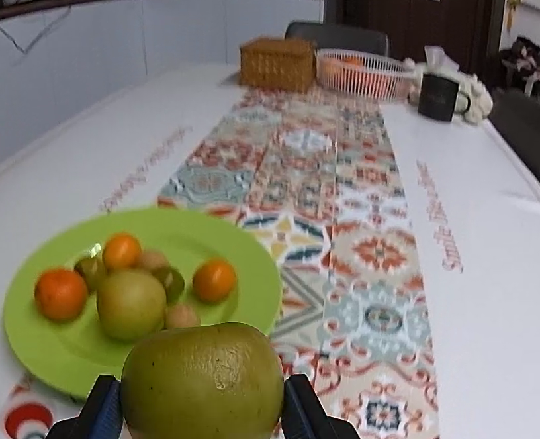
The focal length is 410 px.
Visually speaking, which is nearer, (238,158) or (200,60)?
(238,158)

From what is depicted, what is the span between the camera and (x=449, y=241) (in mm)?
432

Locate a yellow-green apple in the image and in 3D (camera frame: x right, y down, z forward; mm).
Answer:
(203, 398), at (-16, 44, 92)

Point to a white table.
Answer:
[494,349]

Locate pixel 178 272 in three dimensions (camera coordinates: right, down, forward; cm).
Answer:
(-7.1, 4.1, 30.9)

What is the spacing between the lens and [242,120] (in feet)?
2.32

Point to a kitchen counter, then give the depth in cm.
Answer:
(64, 4), 122.4 cm

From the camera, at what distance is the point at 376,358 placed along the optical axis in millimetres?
284

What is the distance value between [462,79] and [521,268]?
0.68 meters

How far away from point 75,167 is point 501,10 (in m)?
2.29

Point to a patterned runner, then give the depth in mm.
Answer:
[335,243], 404 mm

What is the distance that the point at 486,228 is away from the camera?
468mm

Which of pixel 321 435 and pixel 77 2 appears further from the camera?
pixel 77 2

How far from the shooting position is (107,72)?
63.82 inches

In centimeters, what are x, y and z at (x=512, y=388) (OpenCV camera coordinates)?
(20.0, 12.3, 26.4)

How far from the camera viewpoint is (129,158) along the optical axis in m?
0.55

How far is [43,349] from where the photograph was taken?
240 millimetres

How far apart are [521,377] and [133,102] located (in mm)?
806

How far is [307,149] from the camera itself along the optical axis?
23.83 inches

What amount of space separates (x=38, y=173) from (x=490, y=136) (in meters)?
0.90

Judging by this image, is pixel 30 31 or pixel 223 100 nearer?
pixel 223 100
